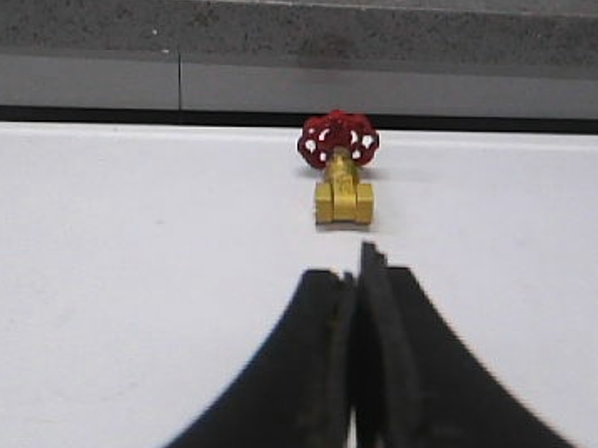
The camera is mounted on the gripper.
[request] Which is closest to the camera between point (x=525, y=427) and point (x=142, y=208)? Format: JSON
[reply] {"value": "point (x=525, y=427)"}
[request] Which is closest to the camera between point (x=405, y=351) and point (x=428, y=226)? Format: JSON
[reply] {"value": "point (x=405, y=351)"}
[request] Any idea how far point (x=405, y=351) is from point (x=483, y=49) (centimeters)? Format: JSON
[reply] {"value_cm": 48.3}
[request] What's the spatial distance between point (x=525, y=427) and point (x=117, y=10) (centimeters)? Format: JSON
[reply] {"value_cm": 49.4}
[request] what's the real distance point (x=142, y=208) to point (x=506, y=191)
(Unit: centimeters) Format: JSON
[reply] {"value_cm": 22.9}
